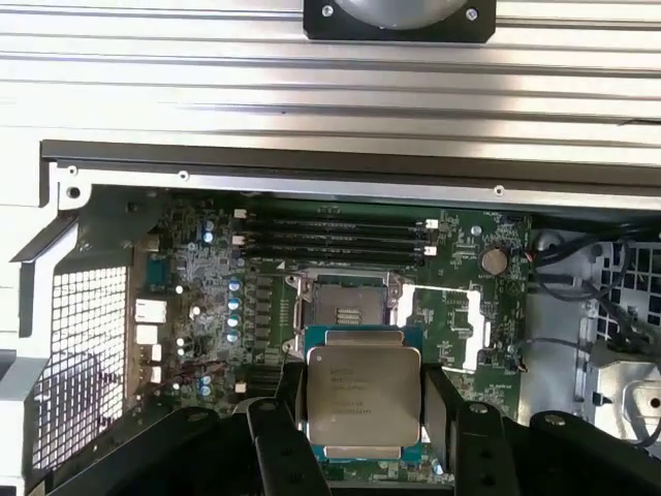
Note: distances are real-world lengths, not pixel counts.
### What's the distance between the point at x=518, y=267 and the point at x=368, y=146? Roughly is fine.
Around 9 in.

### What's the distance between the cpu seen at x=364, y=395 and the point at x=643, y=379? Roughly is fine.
Around 8 in.

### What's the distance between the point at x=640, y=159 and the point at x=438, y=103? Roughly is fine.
Around 3 in.

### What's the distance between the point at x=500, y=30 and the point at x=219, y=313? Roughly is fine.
Around 11 in.

